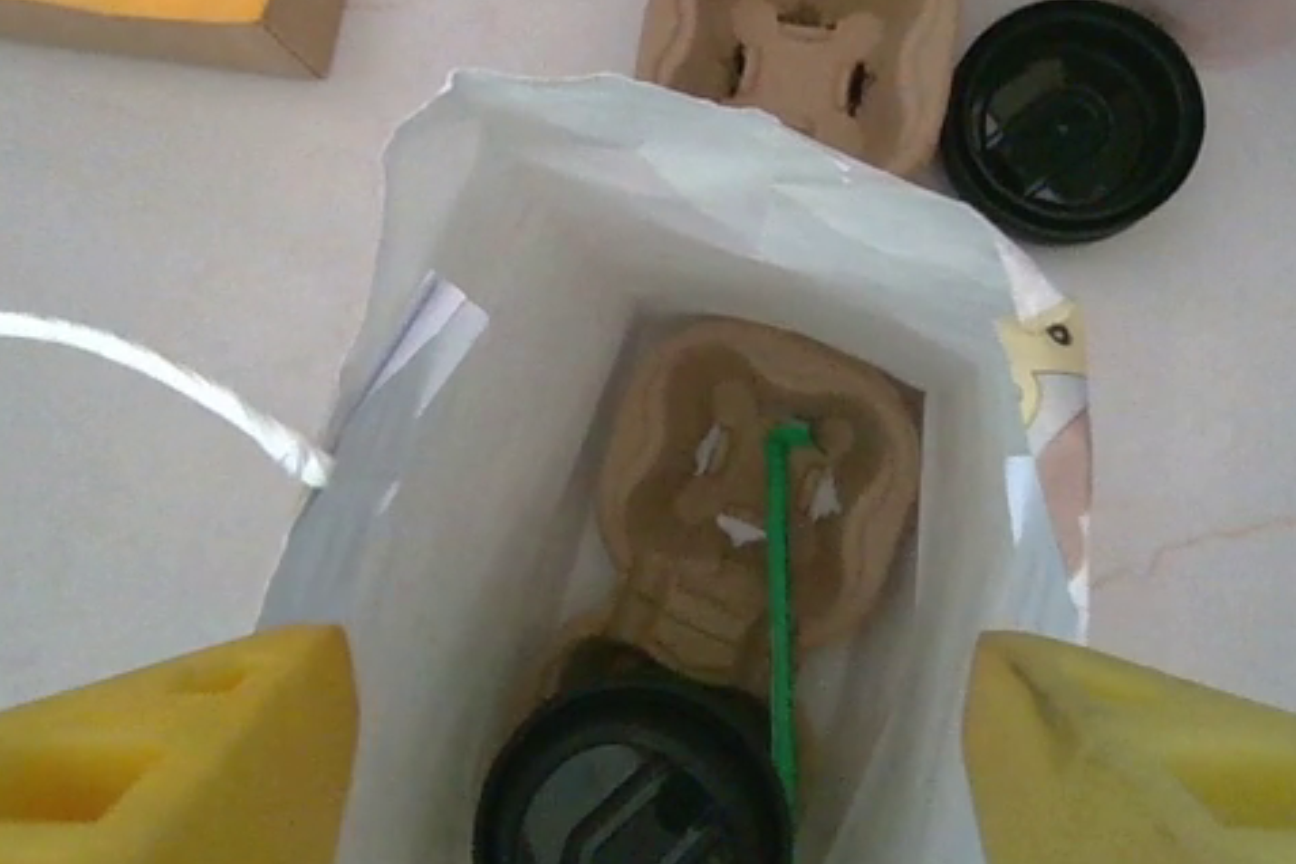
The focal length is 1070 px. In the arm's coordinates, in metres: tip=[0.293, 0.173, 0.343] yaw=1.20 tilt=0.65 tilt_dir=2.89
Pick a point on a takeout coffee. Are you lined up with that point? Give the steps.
Takeout coffee: pixel (634, 821)
Spot straight below the gripper: (739, 536)
Gap right in the picture ≈ -0.027 m
Gap up in the picture ≈ -0.072 m
Picture right, in the arm's axes = (cos(yaw), sin(yaw)) = (cos(1.20), sin(1.20)) = (0.362, 0.932)
Picture up, in the arm's axes = (-sin(yaw), cos(yaw)) = (-0.932, 0.362)
Move = gap right × picture right + gap up × picture up = -0.027 × (0.362, 0.932) + (-0.072) × (-0.932, 0.362) = (0.057, -0.051) m
Target = tip + move = (0.293, 0.173) + (0.057, -0.051) = (0.350, 0.122) m
Length of the move = √(0.057² + (-0.051)²) = 0.076 m
Lined up (within 0.02 m)? 0.076 ≥ 0.02, so no
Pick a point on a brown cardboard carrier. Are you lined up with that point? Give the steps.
Brown cardboard carrier: pixel (748, 463)
Spot straight below the gripper: (739, 536)
Gap right in the picture ≈ 0.003 m
Gap up in the picture ≈ 0.028 m
Picture right, in the arm's axes = (cos(yaw), sin(yaw)) = (cos(1.20), sin(1.20)) = (0.362, 0.932)
Picture up, in the arm's axes = (-sin(yaw), cos(yaw)) = (-0.932, 0.362)
Move = gap right × picture right + gap up × picture up = 0.003 × (0.362, 0.932) + 0.028 × (-0.932, 0.362) = (-0.025, 0.013) m
Target = tip + move = (0.293, 0.173) + (-0.025, 0.013) = (0.268, 0.186) m
Length of the move = √((-0.025)² + 0.013²) = 0.028 m
Lined up (within 0.02 m)? 0.028 ≥ 0.02, so no
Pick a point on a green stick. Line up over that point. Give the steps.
Green stick: pixel (783, 653)
Spot straight below the gripper: (739, 536)
Gap right in the picture ≈ 0.015 m
Gap up in the picture ≈ -0.039 m
Picture right, in the arm's axes = (cos(yaw), sin(yaw)) = (cos(1.20), sin(1.20)) = (0.362, 0.932)
Picture up, in the arm's axes = (-sin(yaw), cos(yaw)) = (-0.932, 0.362)
Move = gap right × picture right + gap up × picture up = 0.015 × (0.362, 0.932) + (-0.039) × (-0.932, 0.362) = (0.042, 0.000) m
Target = tip + move = (0.293, 0.173) + (0.042, 0.000) = (0.335, 0.173) m
Length of the move = √(0.042² + 0.000²) = 0.042 m
Lined up before moving (within 0.02 m)? 0.042 ≥ 0.02, so no
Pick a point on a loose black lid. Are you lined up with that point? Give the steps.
Loose black lid: pixel (1074, 118)
Spot straight below the gripper: (739, 536)
Gap right in the picture ≈ 0.129 m
Gap up in the picture ≈ 0.157 m
Picture right, in the arm's axes = (cos(yaw), sin(yaw)) = (cos(1.20), sin(1.20)) = (0.362, 0.932)
Picture up, in the arm's axes = (-sin(yaw), cos(yaw)) = (-0.932, 0.362)
Move = gap right × picture right + gap up × picture up = 0.129 × (0.362, 0.932) + 0.157 × (-0.932, 0.362) = (-0.100, 0.177) m
Target = tip + move = (0.293, 0.173) + (-0.100, 0.177) = (0.193, 0.350) m
Length of the move = √((-0.100)² + 0.177²) = 0.203 m
Lined up (within 0.02 m)? 0.203 ≥ 0.02, so no
